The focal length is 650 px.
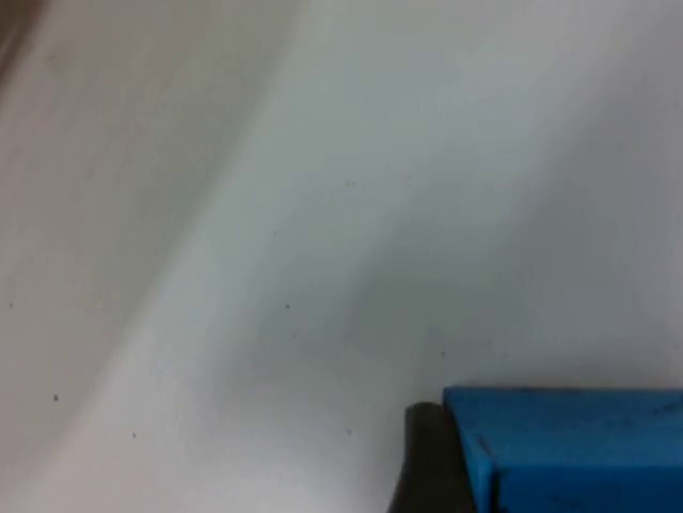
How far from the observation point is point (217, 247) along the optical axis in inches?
5.35

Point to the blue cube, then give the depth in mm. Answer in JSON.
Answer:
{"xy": [575, 445], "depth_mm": 92}

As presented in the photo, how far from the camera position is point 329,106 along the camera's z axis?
133 millimetres

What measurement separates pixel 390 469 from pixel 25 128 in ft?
0.34

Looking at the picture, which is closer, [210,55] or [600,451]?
[600,451]

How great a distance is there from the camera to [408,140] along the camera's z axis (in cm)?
13.2

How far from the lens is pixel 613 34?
0.13m

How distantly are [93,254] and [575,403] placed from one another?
3.95 inches

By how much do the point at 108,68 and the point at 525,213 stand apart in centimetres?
9.0

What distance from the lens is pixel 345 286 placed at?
0.441ft

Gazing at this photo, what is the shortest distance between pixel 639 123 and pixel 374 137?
52 mm

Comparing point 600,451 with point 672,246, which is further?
point 672,246

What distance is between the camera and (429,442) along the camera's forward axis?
10.0 centimetres

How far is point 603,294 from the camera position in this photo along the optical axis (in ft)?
0.43

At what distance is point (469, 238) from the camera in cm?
13.2

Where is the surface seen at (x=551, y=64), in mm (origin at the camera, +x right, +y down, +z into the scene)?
(41, -41, 129)

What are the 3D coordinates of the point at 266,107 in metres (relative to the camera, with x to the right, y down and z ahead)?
(-0.015, -0.034, 0.134)

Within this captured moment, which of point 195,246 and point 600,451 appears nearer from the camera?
point 600,451
